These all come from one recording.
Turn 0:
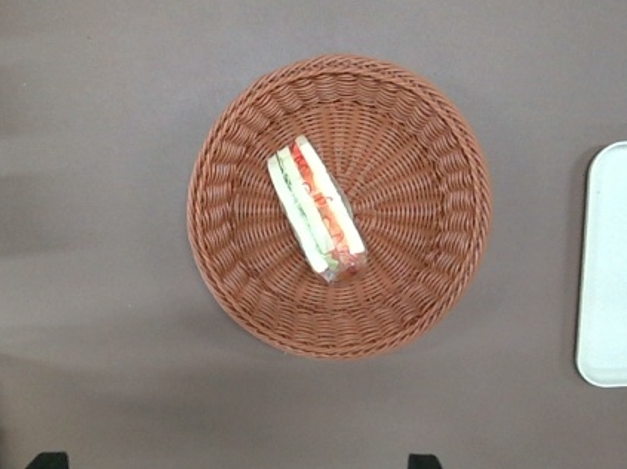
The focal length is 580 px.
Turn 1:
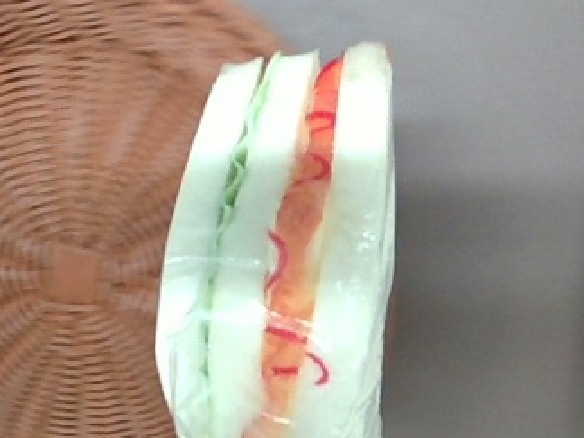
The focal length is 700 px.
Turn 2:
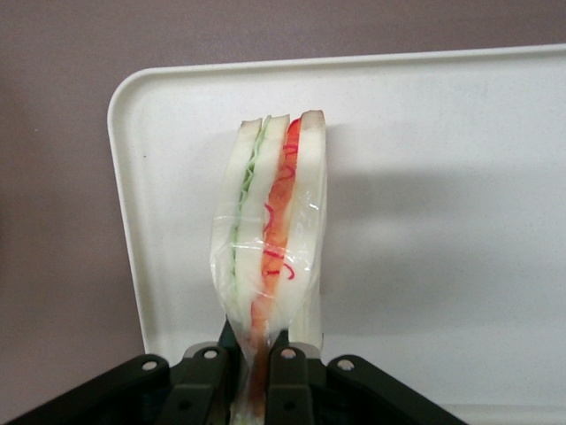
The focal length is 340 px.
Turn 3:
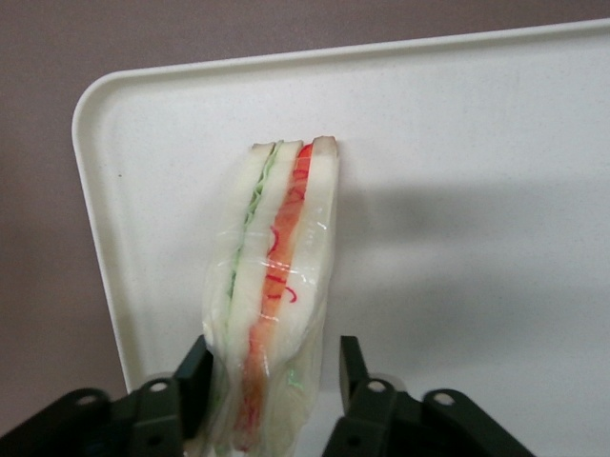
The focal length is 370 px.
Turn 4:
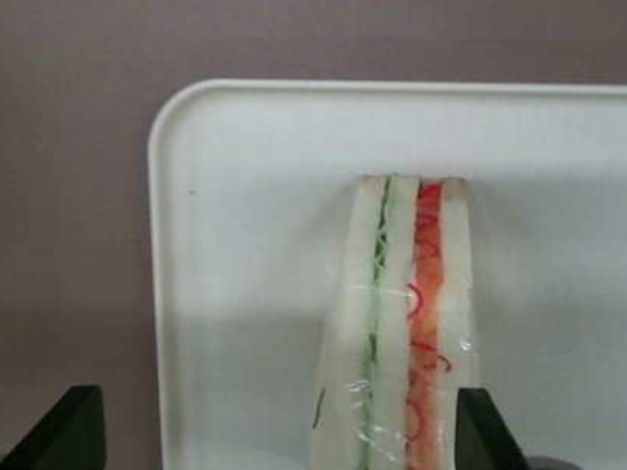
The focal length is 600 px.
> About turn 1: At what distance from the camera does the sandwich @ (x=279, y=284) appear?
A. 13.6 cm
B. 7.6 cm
A
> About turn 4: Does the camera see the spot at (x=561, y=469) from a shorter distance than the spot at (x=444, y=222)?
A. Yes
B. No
A
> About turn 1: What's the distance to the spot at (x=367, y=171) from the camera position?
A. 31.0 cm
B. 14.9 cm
B
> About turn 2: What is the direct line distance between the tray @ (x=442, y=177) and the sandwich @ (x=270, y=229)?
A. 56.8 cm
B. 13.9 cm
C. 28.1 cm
B
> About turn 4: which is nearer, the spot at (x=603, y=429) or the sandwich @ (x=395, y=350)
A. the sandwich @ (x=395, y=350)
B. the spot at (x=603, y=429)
A
